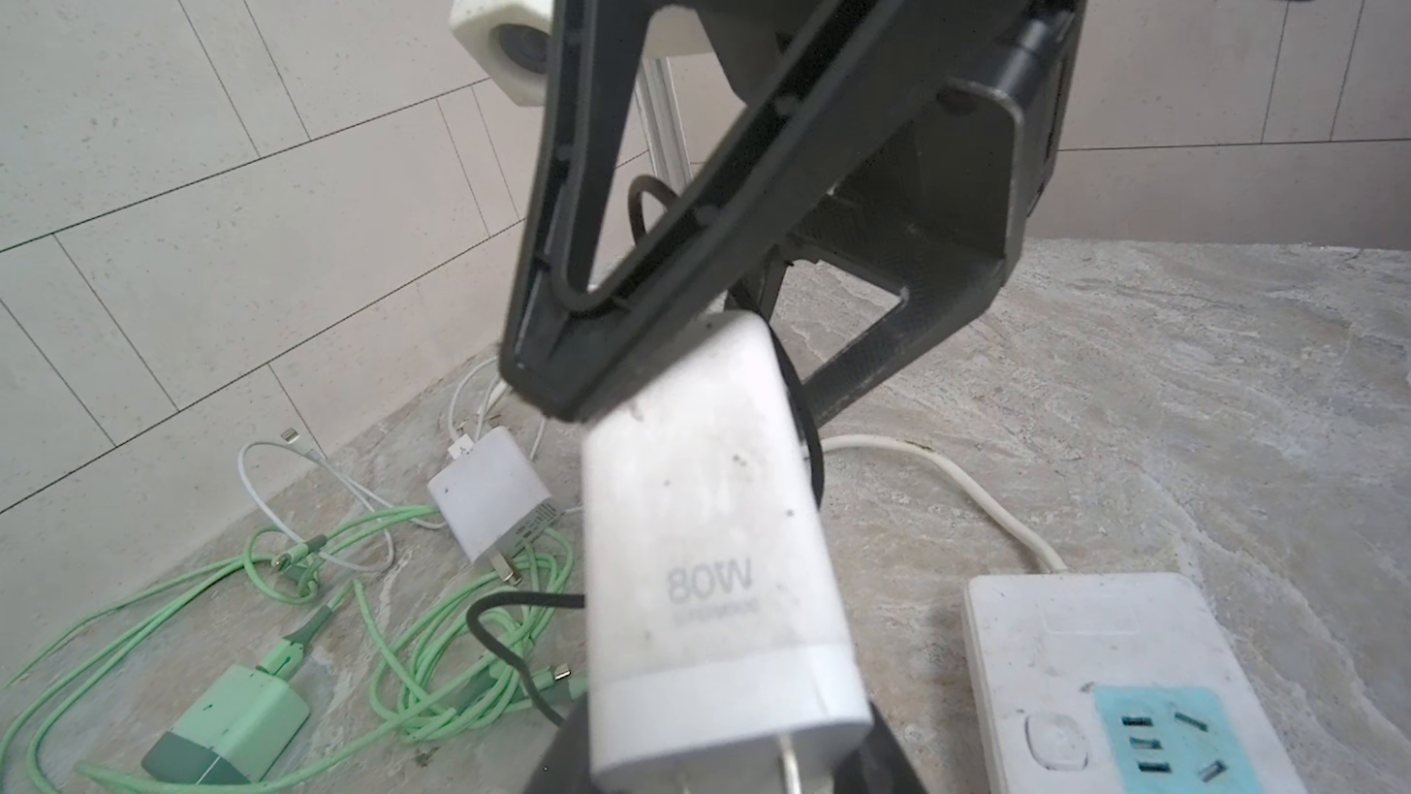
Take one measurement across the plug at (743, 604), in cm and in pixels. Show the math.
True size: about 3.1 cm
Edges: (585, 611), (842, 600)
Apparent size = sqrt((842 - 585)^2 + (611 - 600)^2) = 257 px
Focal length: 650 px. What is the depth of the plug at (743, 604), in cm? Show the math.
Distance = focal length * true size / apparent size = 650 * 3.1 / 257 = 7.8 cm
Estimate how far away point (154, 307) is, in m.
0.43
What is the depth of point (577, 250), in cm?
9.4
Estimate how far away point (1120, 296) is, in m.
0.44
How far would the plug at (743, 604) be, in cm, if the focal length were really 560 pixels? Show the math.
Distance = focal length * true size / apparent size = 560 * 3.1 / 257 = 6.8 cm
